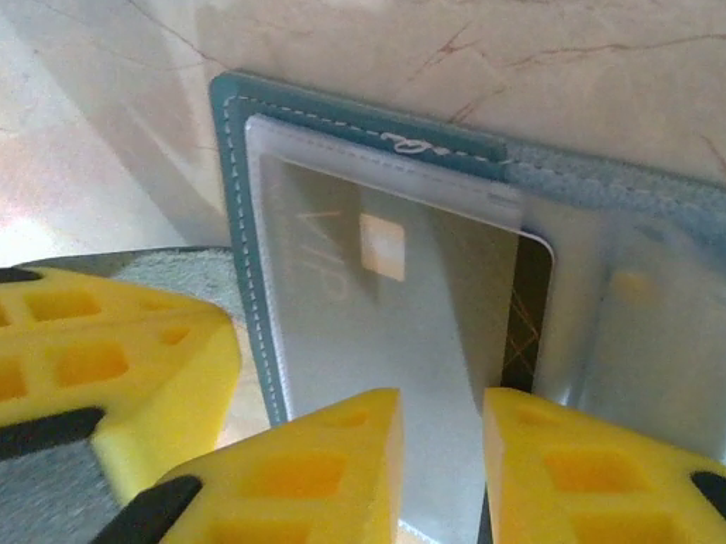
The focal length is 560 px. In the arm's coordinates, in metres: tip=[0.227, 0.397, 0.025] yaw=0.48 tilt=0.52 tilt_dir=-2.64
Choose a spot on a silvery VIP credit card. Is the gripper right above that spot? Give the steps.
Silvery VIP credit card: at (426, 291)
Spot straight below the gripper: (461, 390)
Offset right in the picture ≈ -0.007 m
Offset up in the picture ≈ 0.019 m
Picture right, in the arm's axes = (cos(yaw), sin(yaw)) = (cos(0.48), sin(0.48)) = (0.887, 0.462)
Picture up, in the arm's axes = (-sin(yaw), cos(yaw)) = (-0.462, 0.887)
Move = offset right × picture right + offset up × picture up = -0.007 × (0.887, 0.462) + 0.019 × (-0.462, 0.887) = (-0.015, 0.014) m
Goal = tip + move = (0.227, 0.397) + (-0.015, 0.014) = (0.212, 0.411) m
Length of the move = √((-0.015)² + 0.014²) = 0.021 m
Lined up (within 0.02 m)? 0.021 ≥ 0.02, so no
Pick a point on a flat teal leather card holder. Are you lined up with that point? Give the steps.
Flat teal leather card holder: at (358, 136)
Spot straight below the gripper: (461, 390)
Offset right in the picture ≈ -0.019 m
Offset up in the picture ≈ 0.044 m
Picture right, in the arm's axes = (cos(yaw), sin(yaw)) = (cos(0.48), sin(0.48)) = (0.887, 0.462)
Picture up, in the arm's axes = (-sin(yaw), cos(yaw)) = (-0.462, 0.887)
Move = offset right × picture right + offset up × picture up = -0.019 × (0.887, 0.462) + 0.044 × (-0.462, 0.887) = (-0.037, 0.030) m
Goal = tip + move = (0.227, 0.397) + (-0.037, 0.030) = (0.190, 0.427) m
Length of the move = √((-0.037)² + 0.030²) = 0.048 m
Lined up (within 0.02 m)? 0.048 ≥ 0.02, so no
